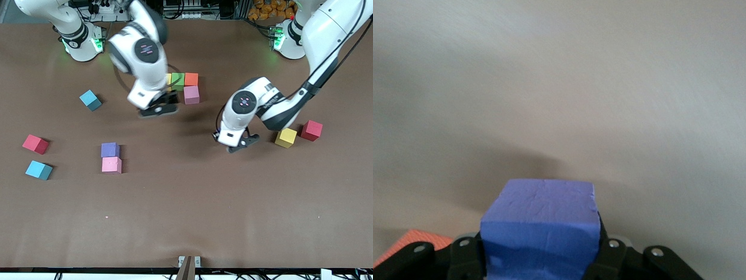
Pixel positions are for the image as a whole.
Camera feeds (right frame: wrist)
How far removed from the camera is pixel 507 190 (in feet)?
0.484

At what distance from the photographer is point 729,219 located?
222mm

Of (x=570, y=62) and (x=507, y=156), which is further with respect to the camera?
(x=507, y=156)

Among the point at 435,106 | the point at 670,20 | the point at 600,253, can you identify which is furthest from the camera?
the point at 435,106

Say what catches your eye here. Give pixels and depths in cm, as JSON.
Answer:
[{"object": "purple foam cube", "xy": [540, 225], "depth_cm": 11.1}]

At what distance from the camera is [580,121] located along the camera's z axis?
0.676 ft

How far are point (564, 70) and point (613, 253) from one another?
0.475ft

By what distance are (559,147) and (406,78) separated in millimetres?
147

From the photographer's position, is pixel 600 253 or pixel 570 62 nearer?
pixel 600 253

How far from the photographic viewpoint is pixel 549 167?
0.216 m

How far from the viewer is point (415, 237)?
227 millimetres

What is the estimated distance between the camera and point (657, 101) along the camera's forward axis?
200mm

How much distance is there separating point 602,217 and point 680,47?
166 millimetres

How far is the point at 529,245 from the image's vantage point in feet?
0.373

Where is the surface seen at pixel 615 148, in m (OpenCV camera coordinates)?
(0.051, 0.008, 0.210)

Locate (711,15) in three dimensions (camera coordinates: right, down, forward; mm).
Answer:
(121, -99, 183)

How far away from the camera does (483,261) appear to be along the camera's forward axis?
109 mm

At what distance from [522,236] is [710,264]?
0.226m
